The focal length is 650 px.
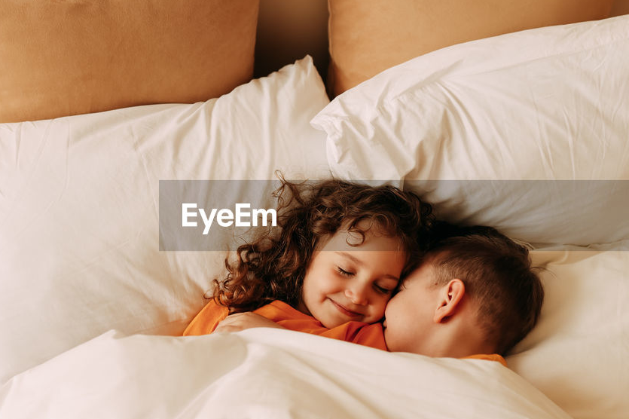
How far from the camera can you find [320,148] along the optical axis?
3.64 ft

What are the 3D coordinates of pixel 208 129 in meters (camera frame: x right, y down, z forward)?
(-0.18, -0.13, 1.10)

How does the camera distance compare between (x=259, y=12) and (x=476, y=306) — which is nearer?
(x=476, y=306)

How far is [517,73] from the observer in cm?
108

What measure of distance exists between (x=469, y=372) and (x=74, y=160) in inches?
26.5

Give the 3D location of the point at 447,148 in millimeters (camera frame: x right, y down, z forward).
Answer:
(217, -101, 1072)

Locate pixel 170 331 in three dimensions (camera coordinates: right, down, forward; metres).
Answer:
(-0.23, 0.20, 1.04)

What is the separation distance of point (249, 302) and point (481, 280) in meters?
0.38

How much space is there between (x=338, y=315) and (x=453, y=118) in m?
0.37

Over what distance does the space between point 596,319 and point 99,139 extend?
0.84 metres

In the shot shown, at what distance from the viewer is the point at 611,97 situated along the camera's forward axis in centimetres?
107

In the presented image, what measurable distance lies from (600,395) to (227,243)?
0.61 m

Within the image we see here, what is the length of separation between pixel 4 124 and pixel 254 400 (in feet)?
2.17

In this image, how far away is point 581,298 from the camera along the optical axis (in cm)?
105

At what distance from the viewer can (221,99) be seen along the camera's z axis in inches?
45.6

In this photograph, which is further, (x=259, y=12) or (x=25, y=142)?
(x=259, y=12)

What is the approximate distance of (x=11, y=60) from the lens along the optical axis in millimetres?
1059

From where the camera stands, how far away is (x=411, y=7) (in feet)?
3.84

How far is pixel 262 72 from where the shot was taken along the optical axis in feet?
4.78

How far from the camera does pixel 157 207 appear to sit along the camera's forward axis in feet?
3.36

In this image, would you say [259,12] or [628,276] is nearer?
[628,276]
